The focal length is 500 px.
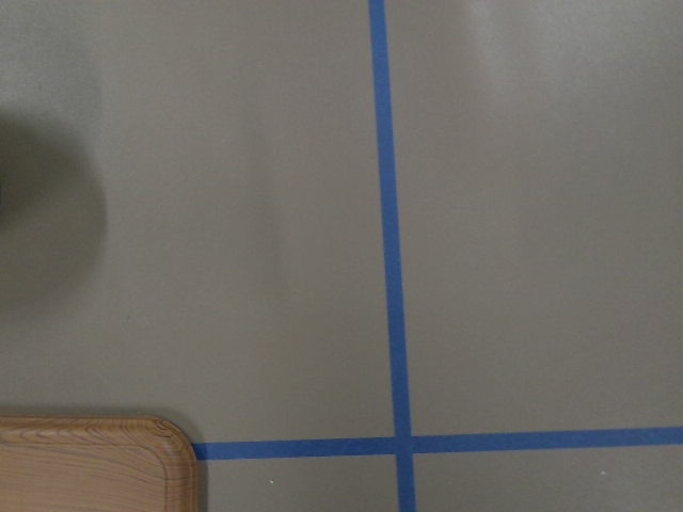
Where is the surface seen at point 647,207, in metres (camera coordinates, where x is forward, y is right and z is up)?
(0.295, 0.182, 0.031)

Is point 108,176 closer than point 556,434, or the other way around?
point 556,434

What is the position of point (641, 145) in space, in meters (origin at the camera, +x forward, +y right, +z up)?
(0.298, 0.180, 0.068)

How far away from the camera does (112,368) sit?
30.1 cm

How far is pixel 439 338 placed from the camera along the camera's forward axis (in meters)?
0.294

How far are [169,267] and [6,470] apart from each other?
147 mm

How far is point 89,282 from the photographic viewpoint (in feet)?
1.006

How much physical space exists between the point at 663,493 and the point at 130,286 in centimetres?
33.5

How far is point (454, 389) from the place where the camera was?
29.1cm

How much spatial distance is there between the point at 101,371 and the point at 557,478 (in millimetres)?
276

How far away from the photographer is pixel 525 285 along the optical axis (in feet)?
0.965

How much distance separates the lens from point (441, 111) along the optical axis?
0.306 m

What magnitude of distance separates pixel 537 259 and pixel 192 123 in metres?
0.228

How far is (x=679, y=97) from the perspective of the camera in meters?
0.299

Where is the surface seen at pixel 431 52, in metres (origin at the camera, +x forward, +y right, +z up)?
(0.309, 0.056, 0.129)

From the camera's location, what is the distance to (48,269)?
0.309 meters

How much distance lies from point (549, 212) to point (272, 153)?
6.76 inches

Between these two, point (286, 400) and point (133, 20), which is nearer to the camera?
point (286, 400)

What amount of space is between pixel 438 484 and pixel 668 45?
300mm

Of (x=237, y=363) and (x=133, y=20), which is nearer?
(x=237, y=363)

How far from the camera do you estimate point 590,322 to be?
0.953ft
